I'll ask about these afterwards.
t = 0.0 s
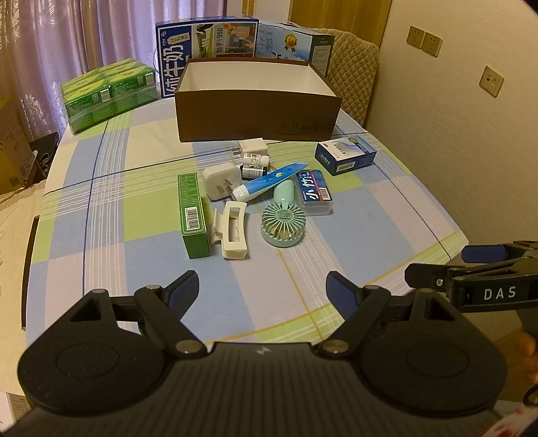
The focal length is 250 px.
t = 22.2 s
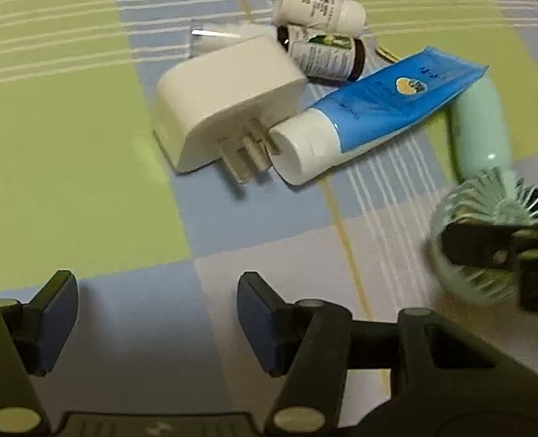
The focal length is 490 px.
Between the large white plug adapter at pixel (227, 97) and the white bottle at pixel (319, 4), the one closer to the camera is the large white plug adapter.
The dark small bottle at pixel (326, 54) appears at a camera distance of 0.229 m.
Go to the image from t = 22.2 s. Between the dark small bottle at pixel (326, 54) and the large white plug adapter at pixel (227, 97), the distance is 0.079 m.
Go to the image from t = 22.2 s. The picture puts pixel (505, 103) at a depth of 0.296 m.
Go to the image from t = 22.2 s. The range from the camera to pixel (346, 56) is 0.231 m.
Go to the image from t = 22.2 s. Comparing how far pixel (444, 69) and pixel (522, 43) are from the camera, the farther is pixel (522, 43).
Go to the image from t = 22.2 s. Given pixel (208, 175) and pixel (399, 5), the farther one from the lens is pixel (399, 5).
